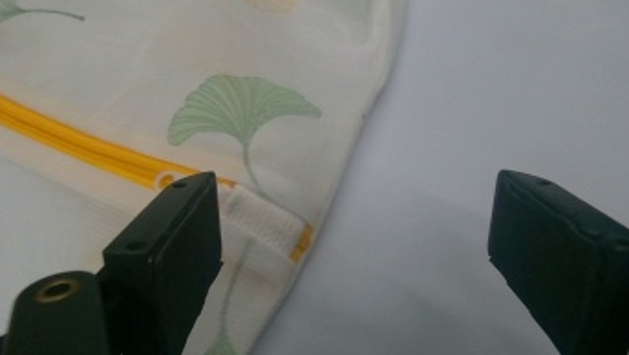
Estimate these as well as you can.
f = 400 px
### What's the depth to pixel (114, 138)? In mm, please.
about 167 mm

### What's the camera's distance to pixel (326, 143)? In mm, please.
about 165 mm

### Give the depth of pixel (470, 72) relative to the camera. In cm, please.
about 19.5 cm

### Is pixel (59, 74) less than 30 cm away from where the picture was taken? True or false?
true

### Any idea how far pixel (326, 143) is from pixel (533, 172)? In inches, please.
about 3.4 in

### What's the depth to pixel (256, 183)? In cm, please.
about 15.3 cm

